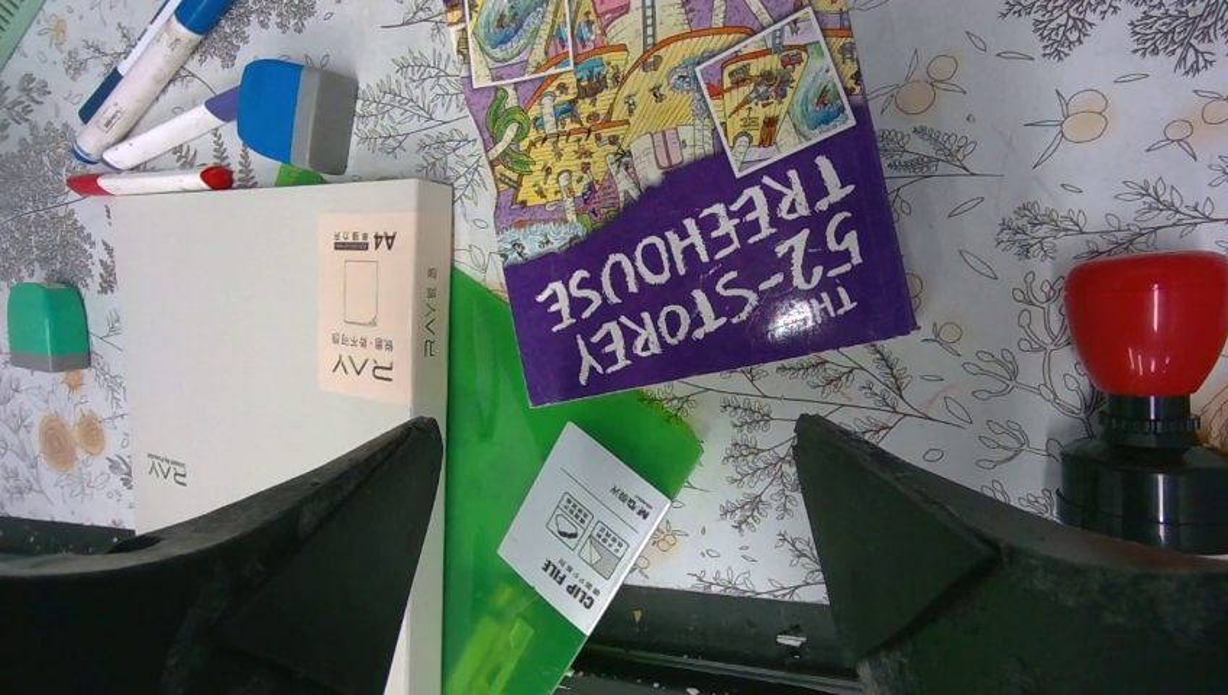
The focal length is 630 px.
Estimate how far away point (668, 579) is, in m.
0.254
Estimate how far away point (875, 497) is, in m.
0.103
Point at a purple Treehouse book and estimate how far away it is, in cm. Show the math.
Location: (701, 246)
Opposite edges: (495, 218), (874, 140)
Apparent size = sqrt((874 - 495)**2 + (218 - 140)**2) = 387 px
Actual size ~ 12.9 cm
Depth = focal length * actual size / apparent size = 630 * 12.9 / 387 = 21.0 cm
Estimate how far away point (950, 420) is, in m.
0.206
